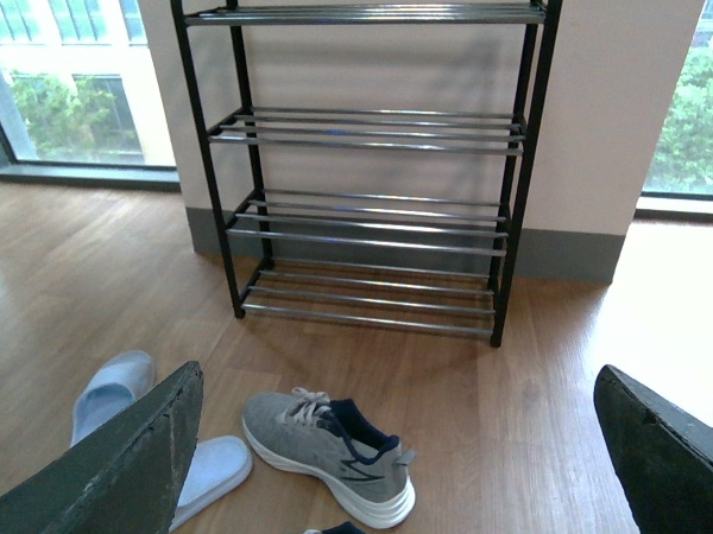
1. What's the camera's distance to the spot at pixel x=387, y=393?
76.7 cm
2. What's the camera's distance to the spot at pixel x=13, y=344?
89.1 cm
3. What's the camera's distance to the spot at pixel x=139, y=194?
147.2 cm
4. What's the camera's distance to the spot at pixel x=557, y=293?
98.3 cm
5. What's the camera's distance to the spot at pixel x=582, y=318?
91.1 cm
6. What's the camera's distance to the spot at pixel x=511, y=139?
73.8 cm
